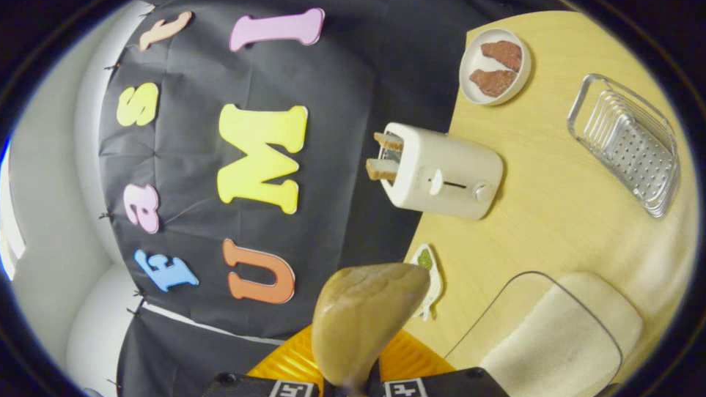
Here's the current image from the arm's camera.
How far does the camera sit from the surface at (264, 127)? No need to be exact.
Around 0.64 m.

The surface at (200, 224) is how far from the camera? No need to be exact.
Around 0.75 m.

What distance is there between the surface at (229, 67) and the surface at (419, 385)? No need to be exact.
Around 0.85 m.

